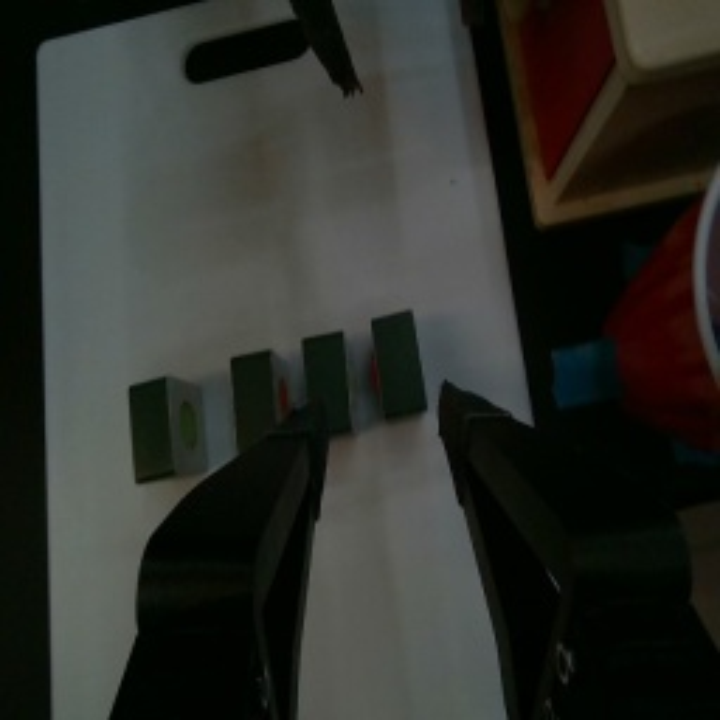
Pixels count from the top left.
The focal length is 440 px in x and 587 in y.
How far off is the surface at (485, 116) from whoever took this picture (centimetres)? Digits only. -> 24.3
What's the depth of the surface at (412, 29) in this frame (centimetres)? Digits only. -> 25.2
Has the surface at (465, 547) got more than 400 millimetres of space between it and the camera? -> no
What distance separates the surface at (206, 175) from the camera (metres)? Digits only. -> 0.250
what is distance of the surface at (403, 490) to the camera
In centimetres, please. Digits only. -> 22.5
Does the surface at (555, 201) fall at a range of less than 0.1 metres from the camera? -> no
